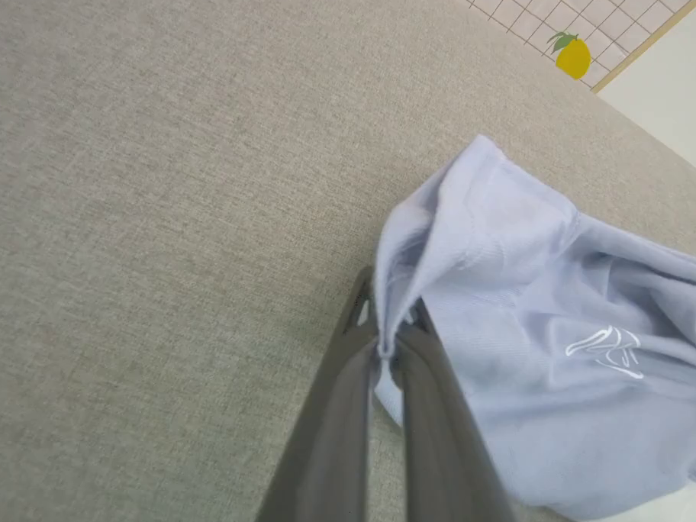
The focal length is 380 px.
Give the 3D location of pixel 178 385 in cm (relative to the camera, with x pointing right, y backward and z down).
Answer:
(-6.2, -13.9, 4.5)

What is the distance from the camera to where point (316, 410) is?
0.219ft

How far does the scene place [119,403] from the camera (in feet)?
0.428

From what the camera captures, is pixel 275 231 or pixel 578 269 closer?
pixel 275 231

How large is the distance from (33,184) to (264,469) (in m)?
0.138

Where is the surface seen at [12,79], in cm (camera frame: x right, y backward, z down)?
(-14.0, -15.4, -7.6)

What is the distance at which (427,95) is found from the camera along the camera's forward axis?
246mm

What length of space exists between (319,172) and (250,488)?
0.140 metres

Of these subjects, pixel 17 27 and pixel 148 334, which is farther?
pixel 17 27

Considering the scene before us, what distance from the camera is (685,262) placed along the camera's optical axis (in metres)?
0.211

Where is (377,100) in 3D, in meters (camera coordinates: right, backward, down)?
(0.018, -0.225, -0.100)

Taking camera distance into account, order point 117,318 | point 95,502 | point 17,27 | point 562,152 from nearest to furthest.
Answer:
point 95,502
point 117,318
point 17,27
point 562,152

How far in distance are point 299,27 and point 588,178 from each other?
9.47 inches

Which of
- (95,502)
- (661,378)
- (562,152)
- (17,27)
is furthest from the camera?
(562,152)

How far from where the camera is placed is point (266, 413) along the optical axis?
14.6cm

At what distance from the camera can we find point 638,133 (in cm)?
37.3

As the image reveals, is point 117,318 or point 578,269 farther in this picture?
point 578,269

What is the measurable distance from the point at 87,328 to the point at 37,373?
0.064ft

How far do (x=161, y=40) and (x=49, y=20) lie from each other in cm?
4.8

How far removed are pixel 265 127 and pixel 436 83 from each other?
0.136m

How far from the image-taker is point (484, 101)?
0.269 meters

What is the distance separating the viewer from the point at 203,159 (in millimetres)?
172

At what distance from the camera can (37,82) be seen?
15.8cm
